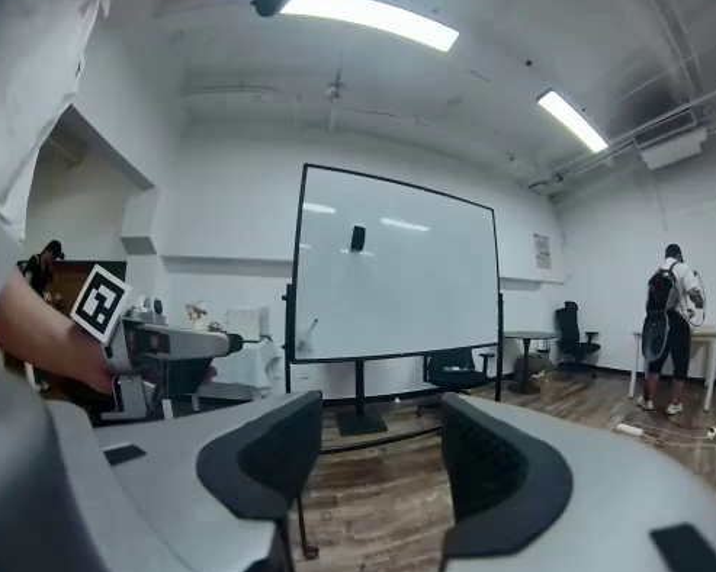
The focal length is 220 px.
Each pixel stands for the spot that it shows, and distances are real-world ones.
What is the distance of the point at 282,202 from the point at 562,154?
406.5 centimetres

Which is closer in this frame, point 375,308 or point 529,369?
point 375,308

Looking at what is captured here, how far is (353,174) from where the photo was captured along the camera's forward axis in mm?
1041

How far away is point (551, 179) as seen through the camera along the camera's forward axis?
252.1 cm

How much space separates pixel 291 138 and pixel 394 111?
121.7 cm

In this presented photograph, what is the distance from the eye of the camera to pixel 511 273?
267.5cm

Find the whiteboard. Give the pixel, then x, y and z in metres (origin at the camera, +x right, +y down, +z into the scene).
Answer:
(398, 266), at (0.199, -0.097, 1.061)

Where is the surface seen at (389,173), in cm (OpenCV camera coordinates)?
(36.4, -135.1, 243.1)

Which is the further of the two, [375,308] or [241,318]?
[241,318]

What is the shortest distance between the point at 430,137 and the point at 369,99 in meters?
0.897

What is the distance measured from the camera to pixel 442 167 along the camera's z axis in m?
2.593

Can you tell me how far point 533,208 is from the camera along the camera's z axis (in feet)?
9.639

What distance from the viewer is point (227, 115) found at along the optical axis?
2001 millimetres

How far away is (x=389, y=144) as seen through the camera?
2.466 m

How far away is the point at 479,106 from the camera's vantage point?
75.84 inches

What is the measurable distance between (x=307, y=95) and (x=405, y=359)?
10.163 feet

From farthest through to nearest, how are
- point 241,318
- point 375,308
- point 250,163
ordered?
point 250,163, point 241,318, point 375,308

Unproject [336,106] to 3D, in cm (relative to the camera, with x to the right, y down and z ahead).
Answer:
(-26.5, -187.1, 192.1)
